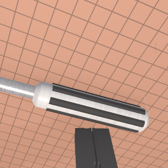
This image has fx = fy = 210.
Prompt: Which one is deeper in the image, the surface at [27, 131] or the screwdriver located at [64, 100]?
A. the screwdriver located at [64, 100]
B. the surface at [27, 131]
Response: B. the surface at [27, 131]

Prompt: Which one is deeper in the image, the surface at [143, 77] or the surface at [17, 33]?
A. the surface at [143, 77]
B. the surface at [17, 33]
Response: A. the surface at [143, 77]

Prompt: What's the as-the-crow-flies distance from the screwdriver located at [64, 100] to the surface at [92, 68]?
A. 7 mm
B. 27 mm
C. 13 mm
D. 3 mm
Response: B. 27 mm

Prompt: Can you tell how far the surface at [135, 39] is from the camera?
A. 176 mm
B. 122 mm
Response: B. 122 mm

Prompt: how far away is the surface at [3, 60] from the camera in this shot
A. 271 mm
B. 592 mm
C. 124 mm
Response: C. 124 mm

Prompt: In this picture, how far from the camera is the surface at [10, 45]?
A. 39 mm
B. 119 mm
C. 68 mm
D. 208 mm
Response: B. 119 mm

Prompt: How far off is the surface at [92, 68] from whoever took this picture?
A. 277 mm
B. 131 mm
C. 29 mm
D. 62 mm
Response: B. 131 mm

